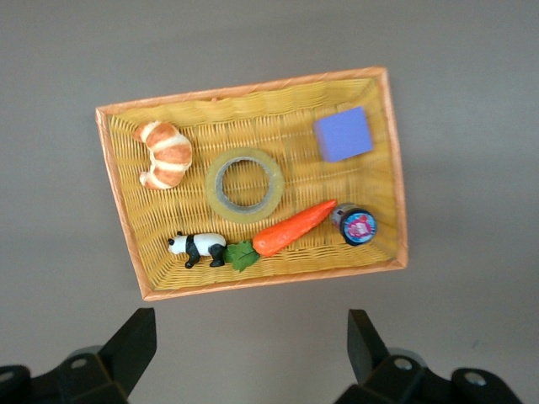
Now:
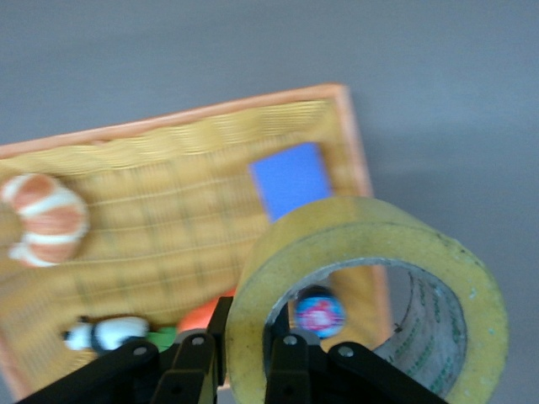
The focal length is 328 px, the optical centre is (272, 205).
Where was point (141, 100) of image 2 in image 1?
[237, 74]
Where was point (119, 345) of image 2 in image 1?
[208, 251]
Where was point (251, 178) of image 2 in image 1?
[310, 135]
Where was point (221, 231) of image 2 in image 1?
[285, 174]
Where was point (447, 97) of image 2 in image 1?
[457, 84]
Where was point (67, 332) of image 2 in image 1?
[172, 239]
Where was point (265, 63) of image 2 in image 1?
[327, 53]
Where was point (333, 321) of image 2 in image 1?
[368, 231]
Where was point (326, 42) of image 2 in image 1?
[371, 40]
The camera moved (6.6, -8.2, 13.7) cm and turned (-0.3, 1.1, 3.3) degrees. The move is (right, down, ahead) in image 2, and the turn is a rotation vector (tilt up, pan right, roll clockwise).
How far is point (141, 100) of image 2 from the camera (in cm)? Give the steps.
Match in image 1: (237, 74)
Lens distortion: small
With the camera's turn undone = (237, 74) rotated by (0.3, -1.1, -3.3) degrees = (223, 74)
Disparity in x = 223 - 141 = 82 px
Pixels from centre = 223 - 272 = -49 px
Depth = (focal length · move right - pixels from centre · move ahead) / disparity = (328 · 6.6 - (-49) · 13.7) / 82 = (2164.8 - (-671.3)) / 82 = 2836.1 / 82 = 34.6 cm
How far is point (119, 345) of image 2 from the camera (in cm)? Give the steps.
Match in image 1: (208, 251)
Lens distortion: small
With the camera's turn undone = (208, 251) rotated by (0.3, -1.1, -3.3) degrees = (204, 253)
Disparity in y = 253 - 345 = -92 px
Pixels from centre = 253 - 205 = 48 px
Depth = (focal length · move down - pixels from centre · move ahead) / disparity = (328 · (-8.2) - 48 · 13.7) / (-92) = (-2689.6 - 657.6) / (-92) = -3347.2 / (-92) = 36.4 cm
